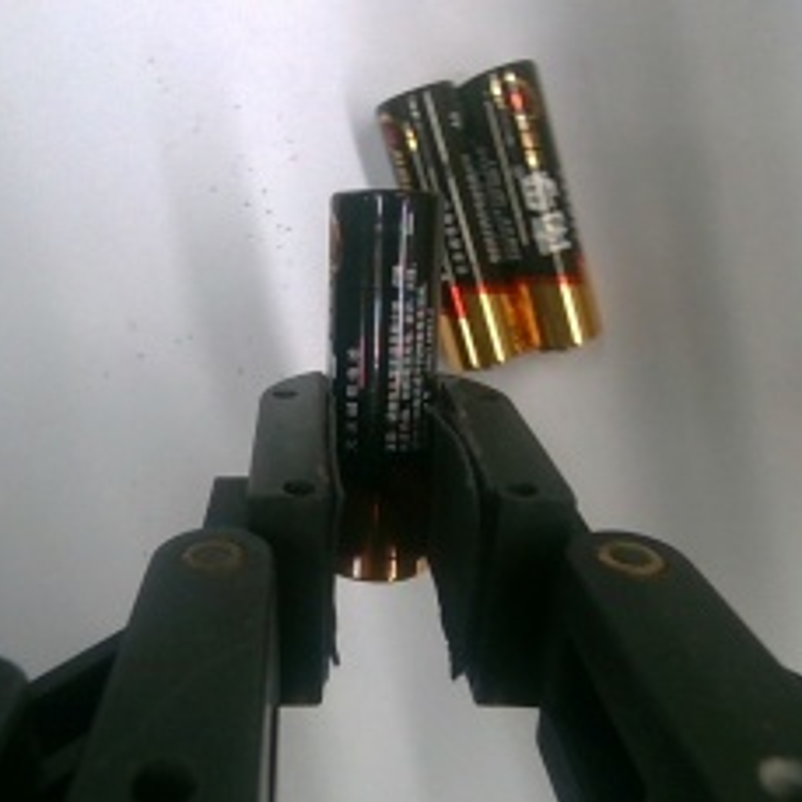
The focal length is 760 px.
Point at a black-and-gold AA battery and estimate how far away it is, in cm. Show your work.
Position in the image: (502, 96)
Edge pixels: (494, 68), (569, 348)
Size in pixels = √((569 - 494)² + (348 - 68)²) = 290 px
Actual size ≈ 4.9 cm
Distance from the camera = focal length · actual size / size in pixels = 760 · 4.9 / 290 = 12.8 cm
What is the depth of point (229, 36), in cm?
13.5
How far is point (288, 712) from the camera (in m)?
0.164
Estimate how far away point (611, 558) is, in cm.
7.3
